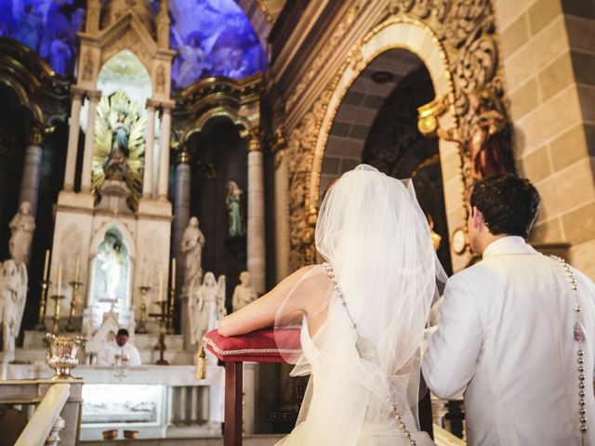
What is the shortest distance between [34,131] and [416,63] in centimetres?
751

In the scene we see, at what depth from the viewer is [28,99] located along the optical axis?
1090 cm

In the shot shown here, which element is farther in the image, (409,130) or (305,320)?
(409,130)

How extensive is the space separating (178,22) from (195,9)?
51 centimetres

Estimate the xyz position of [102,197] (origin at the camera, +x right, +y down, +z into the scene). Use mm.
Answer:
(-3538, -464, 10172)

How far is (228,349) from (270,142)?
9.72 metres

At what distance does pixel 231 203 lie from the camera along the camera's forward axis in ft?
38.3

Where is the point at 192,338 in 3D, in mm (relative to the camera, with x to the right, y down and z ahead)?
(-1631, 1805, 8734)

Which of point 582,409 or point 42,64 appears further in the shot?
point 42,64

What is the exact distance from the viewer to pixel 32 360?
7.84 metres

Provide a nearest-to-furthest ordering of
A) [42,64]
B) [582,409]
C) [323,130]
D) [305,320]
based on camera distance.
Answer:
[582,409] → [305,320] → [323,130] → [42,64]

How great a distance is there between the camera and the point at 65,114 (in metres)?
11.7

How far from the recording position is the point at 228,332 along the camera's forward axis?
84.1 inches

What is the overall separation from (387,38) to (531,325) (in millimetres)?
6376

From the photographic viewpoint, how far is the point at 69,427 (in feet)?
13.3

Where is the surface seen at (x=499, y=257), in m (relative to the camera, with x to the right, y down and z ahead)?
(0.69, 0.12, 1.90)

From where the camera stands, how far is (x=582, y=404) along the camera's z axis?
68.3 inches

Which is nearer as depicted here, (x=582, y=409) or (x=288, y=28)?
(x=582, y=409)

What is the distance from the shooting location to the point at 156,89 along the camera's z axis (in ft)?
36.8

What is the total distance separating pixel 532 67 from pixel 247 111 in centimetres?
784

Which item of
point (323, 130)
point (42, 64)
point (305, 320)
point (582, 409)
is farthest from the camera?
point (42, 64)

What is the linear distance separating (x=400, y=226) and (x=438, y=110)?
4059mm

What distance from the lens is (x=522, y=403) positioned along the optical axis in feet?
5.59
